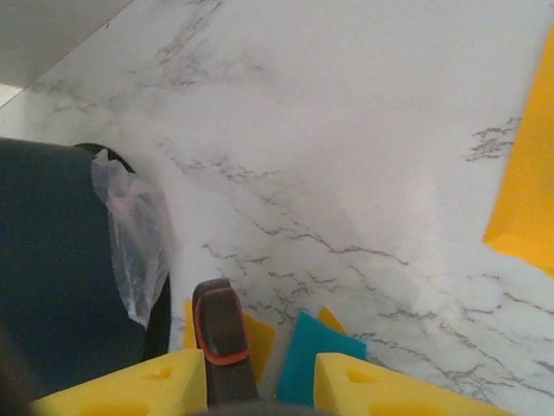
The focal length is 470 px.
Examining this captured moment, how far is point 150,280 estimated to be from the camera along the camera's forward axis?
275 mm

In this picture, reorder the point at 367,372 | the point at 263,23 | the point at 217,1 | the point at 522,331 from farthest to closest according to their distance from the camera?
the point at 217,1 > the point at 263,23 > the point at 522,331 > the point at 367,372

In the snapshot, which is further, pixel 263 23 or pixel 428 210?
pixel 263 23

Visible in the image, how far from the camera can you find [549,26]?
0.163m

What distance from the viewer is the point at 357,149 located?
209mm

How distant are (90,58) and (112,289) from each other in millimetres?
201

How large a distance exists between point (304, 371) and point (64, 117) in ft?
0.971

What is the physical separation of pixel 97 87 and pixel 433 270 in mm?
287

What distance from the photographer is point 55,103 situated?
399mm

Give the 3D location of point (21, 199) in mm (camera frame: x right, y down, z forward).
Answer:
(-136, -4, 243)

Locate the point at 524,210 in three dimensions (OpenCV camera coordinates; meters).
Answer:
(0.086, 0.001, 0.166)

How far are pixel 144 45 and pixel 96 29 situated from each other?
72 mm

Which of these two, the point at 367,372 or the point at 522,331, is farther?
the point at 522,331

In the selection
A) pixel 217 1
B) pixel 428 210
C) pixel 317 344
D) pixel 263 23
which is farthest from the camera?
pixel 217 1

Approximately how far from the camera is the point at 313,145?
0.734 feet

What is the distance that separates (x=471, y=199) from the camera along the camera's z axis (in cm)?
17.8

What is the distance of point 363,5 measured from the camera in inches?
8.24

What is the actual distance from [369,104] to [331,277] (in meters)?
0.079

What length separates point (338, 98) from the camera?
21.6cm

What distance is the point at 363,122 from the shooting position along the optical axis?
0.208 m

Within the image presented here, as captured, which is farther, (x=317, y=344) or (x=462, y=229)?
(x=317, y=344)

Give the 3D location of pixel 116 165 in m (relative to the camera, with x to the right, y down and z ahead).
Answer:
(-0.103, -0.027, 0.295)

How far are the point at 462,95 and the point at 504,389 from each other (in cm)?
10.8
